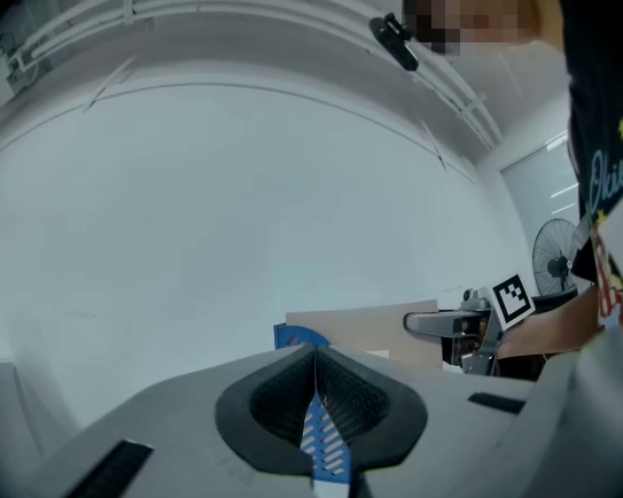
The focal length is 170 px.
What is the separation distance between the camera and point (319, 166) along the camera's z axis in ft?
2.235

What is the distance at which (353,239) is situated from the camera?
0.632 m

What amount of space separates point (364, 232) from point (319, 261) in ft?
0.760

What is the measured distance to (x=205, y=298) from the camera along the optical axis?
409 millimetres

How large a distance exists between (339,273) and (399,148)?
3.233 ft

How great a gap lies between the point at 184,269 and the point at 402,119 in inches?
75.14

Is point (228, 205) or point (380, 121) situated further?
point (380, 121)

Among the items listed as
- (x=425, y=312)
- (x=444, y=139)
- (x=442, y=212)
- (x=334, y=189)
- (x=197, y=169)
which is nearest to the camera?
(x=425, y=312)

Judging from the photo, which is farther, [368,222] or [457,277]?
[457,277]

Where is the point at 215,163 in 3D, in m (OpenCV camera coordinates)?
(-0.333, -0.303, 0.533)

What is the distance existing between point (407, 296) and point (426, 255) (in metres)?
0.266

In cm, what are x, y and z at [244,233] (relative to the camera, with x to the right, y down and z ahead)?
(-19.9, -4.8, 50.0)

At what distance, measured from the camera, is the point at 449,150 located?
151.0 cm

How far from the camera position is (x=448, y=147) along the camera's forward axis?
1548 mm

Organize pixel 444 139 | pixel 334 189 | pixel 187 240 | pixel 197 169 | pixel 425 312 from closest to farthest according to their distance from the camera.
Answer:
pixel 425 312 < pixel 187 240 < pixel 197 169 < pixel 334 189 < pixel 444 139

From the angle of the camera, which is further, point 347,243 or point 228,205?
point 347,243

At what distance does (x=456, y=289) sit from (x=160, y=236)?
4.423 ft

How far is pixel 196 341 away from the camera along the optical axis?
36.6 centimetres

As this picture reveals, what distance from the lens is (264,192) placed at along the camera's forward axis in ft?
1.847

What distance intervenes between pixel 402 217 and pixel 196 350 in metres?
0.941

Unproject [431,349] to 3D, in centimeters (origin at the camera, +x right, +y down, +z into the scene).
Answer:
(17.5, 14.1, 19.6)

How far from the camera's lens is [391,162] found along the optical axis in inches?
35.21

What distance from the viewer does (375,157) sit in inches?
33.38
